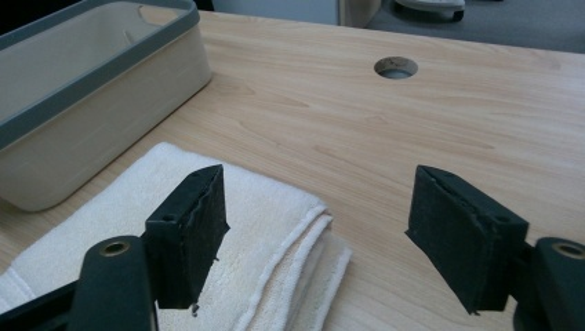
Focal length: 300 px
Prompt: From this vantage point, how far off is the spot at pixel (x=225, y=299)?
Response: Around 15.5 centimetres.

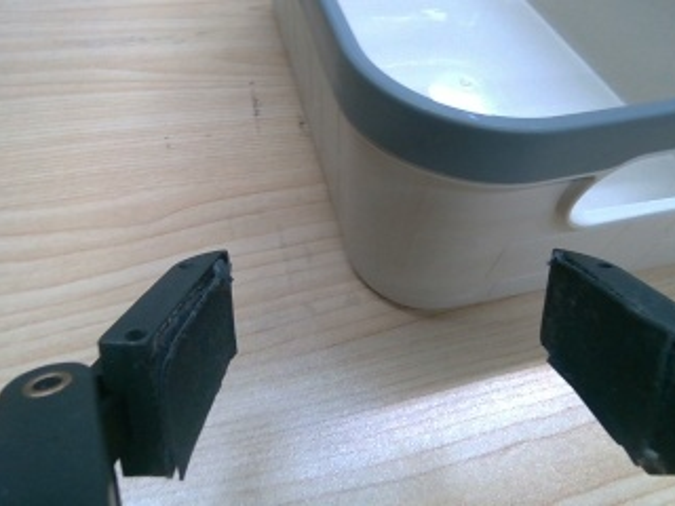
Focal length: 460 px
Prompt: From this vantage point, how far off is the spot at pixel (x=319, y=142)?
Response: Around 19.8 centimetres.

